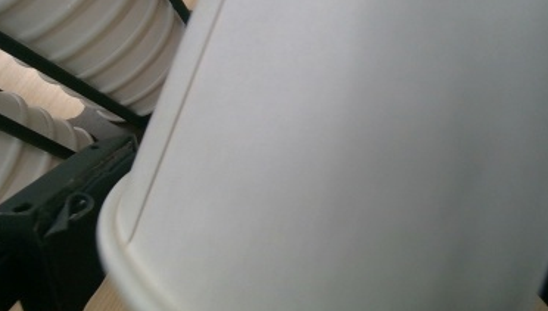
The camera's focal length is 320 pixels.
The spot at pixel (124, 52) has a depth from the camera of 16 cm.
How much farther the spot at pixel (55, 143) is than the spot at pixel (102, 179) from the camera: 9 cm.
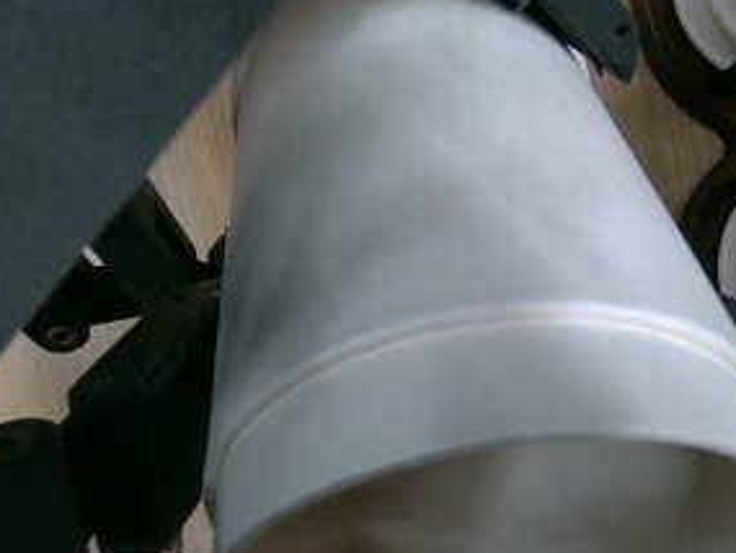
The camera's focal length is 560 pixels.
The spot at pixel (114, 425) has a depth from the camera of 6 cm.
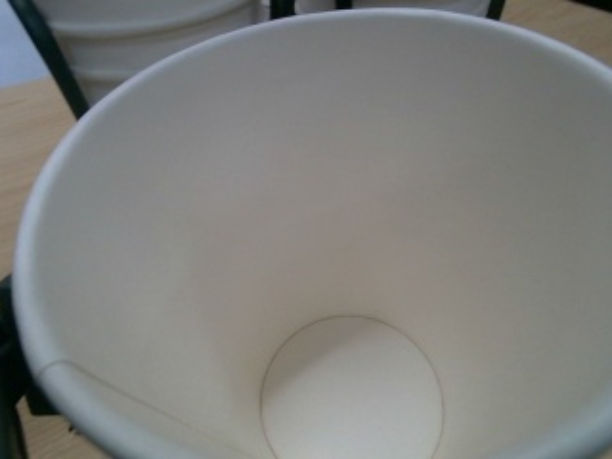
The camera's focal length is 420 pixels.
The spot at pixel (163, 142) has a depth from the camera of 9 cm.
